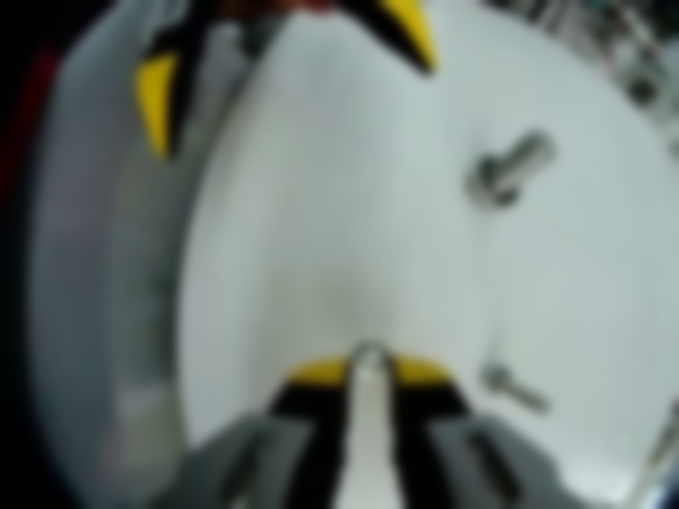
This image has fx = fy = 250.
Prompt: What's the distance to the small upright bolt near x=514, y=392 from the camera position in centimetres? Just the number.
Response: 9.3

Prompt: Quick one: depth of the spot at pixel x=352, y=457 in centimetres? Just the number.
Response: 12.9

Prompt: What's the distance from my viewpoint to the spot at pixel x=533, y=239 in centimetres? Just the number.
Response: 14.0

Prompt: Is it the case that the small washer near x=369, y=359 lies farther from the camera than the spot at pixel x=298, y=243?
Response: No.

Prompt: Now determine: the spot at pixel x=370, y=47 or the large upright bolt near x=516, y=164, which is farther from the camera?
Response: spot at pixel x=370, y=47

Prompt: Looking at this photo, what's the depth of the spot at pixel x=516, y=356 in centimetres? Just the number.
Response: 13.0

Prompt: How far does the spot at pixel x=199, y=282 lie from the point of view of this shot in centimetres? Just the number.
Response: 15.4

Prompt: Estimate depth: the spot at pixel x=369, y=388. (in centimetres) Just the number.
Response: 13.6

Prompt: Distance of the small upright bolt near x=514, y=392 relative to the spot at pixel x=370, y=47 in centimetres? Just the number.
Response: 29.8

